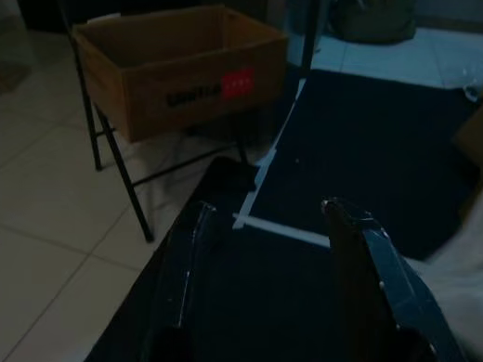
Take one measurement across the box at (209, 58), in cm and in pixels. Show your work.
Real size ≈ 49.7 cm
Edges: (87, 87), (286, 41)
Size in pixels = sqrt((286 - 87)^2 + (87 - 41)^2) = 204 px
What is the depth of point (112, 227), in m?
1.153
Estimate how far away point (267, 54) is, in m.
0.920
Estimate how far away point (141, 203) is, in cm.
123.6
